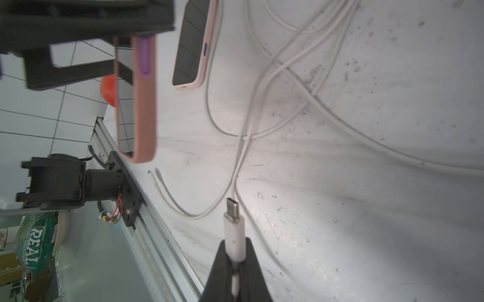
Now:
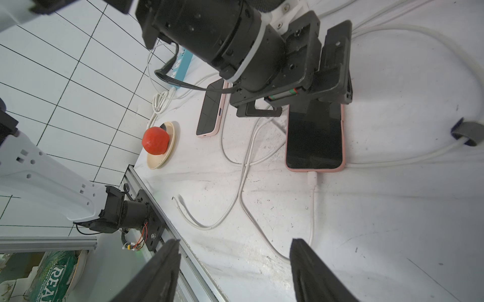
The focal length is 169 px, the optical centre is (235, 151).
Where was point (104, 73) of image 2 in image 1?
out of view
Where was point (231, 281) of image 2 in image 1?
hidden
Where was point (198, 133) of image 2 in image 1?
[175, 82]
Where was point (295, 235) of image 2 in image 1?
[312, 254]
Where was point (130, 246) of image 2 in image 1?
[106, 218]
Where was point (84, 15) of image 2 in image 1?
out of view
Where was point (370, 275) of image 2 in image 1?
out of view
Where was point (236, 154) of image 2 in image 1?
[228, 121]
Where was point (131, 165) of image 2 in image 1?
[101, 118]
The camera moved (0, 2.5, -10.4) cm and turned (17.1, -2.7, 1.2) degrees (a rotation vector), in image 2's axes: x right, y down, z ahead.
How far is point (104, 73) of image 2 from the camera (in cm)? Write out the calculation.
Same point in image 1: out of view, so can't triangulate
Depth by eye ≈ 58.4 cm
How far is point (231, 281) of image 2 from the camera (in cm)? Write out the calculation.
Same point in image 1: hidden, so can't triangulate
Depth by eye ≈ 25.8 cm
